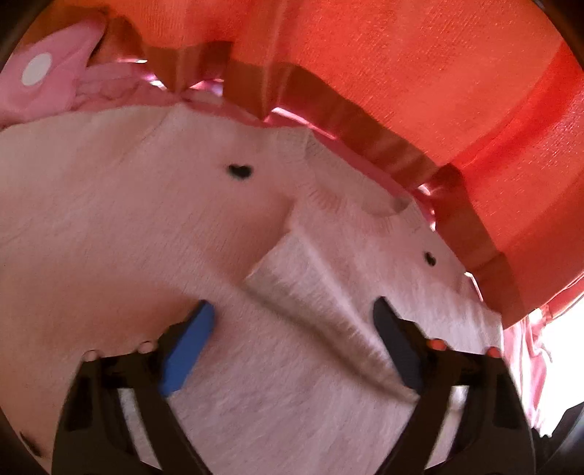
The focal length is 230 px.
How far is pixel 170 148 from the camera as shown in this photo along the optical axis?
0.150 m

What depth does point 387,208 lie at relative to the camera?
0.766 ft

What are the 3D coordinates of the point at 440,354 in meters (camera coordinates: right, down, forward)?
(0.055, 0.042, 0.061)

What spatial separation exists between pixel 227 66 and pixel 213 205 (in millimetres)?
169

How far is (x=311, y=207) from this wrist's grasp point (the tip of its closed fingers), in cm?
8.4

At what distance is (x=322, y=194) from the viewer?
0.198 m

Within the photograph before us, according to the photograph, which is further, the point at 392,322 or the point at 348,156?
the point at 348,156

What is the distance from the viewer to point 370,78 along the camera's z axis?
17.4cm

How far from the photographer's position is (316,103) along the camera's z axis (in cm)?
23.1

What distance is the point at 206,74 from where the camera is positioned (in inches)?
8.26

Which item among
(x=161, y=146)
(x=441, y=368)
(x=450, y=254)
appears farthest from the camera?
(x=450, y=254)

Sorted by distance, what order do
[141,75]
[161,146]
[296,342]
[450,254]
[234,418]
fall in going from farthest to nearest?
[450,254] > [141,75] > [161,146] > [296,342] > [234,418]

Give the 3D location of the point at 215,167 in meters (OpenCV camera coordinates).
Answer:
(-0.059, -0.056, 0.165)

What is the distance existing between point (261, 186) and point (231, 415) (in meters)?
0.159

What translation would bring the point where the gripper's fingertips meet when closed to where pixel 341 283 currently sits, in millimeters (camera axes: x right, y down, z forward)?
(37, -2, 28)

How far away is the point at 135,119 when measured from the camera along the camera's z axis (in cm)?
14.7

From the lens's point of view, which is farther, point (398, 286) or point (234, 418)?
point (398, 286)

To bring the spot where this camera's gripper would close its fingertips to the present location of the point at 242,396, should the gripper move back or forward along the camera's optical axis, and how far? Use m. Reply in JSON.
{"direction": "back", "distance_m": 0.038}

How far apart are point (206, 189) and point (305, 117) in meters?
0.176

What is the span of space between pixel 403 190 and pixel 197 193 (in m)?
0.263

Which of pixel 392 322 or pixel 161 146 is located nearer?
pixel 392 322

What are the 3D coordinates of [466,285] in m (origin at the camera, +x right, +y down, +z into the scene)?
(0.245, 0.066, 0.239)

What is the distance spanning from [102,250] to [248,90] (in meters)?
0.214

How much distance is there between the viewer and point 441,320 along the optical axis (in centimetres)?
18.7

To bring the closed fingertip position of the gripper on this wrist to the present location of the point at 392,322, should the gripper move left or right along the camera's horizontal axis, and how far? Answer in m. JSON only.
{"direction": "right", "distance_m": 0.045}

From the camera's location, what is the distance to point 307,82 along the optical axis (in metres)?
0.206

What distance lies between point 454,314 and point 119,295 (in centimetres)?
31.0
